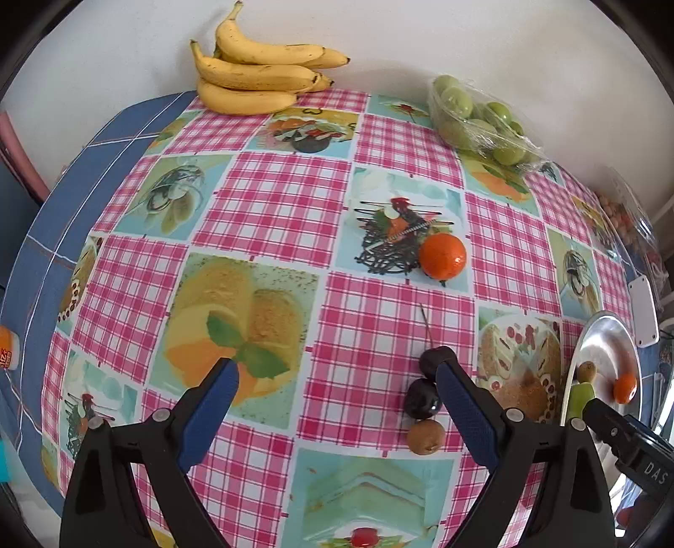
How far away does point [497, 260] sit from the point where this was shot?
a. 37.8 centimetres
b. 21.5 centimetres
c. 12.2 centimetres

b

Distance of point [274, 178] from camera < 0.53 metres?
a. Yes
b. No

a

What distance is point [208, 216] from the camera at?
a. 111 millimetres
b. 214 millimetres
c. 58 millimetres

b

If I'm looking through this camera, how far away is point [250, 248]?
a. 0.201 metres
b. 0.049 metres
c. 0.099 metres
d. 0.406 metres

a

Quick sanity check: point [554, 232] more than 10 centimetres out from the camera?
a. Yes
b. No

a

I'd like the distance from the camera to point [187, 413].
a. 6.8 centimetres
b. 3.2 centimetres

a

